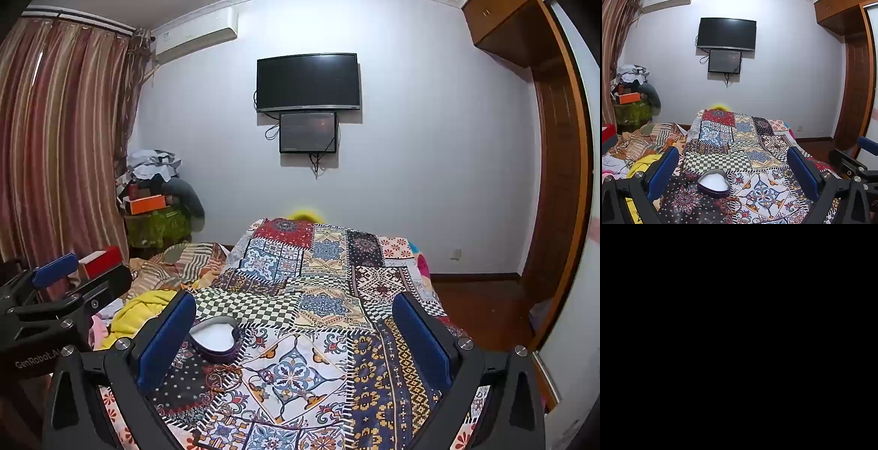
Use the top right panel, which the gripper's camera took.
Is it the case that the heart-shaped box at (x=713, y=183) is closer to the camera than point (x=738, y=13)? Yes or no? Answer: Yes
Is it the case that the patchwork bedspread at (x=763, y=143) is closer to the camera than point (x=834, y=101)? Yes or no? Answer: Yes
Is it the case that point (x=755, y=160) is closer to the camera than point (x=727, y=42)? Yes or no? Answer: Yes
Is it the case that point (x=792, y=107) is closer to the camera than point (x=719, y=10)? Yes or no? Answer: No
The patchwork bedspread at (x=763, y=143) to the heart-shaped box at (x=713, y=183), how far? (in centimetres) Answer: My estimate is 52 centimeters.
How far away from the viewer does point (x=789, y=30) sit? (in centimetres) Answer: Roughly 147 centimeters from the viewpoint.
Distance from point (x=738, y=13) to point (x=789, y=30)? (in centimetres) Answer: Approximately 76 centimeters.
